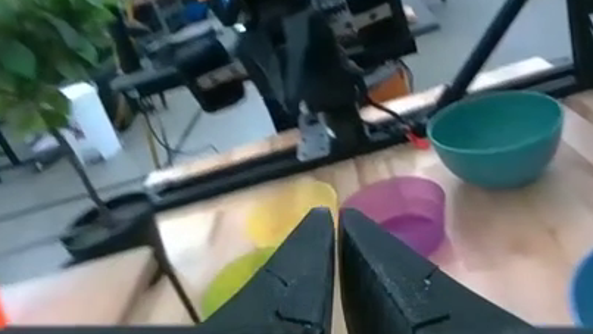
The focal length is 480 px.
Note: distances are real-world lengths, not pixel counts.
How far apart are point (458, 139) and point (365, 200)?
15.2 cm

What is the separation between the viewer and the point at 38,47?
1.447 ft

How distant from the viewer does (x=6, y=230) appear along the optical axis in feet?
10.884

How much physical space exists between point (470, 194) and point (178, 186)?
19.13 inches

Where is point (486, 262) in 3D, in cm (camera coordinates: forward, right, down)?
(46.9, 18.4, 9.3)

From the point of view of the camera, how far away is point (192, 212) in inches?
30.14

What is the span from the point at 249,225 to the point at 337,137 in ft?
0.648

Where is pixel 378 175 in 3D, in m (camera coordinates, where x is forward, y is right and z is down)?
(0.677, 0.116, 0.012)

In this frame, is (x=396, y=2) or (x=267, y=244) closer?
(x=396, y=2)

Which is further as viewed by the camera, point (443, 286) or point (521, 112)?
point (521, 112)

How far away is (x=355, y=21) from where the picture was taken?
37.8 cm

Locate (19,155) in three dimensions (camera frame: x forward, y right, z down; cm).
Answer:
(467.6, -275.2, -11.8)

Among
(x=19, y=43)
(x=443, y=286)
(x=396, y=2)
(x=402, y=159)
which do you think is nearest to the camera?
(x=443, y=286)

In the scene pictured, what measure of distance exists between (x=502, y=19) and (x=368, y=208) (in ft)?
1.100

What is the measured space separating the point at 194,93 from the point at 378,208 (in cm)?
27.1

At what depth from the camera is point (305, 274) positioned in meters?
0.072

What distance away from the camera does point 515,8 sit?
2.116ft

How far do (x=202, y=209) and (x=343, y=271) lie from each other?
0.688 meters

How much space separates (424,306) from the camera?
0.063m

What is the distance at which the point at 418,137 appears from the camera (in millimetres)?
729

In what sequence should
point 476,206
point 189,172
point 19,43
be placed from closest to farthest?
point 19,43 → point 476,206 → point 189,172

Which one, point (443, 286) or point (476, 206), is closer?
point (443, 286)

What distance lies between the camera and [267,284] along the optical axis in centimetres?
6.9
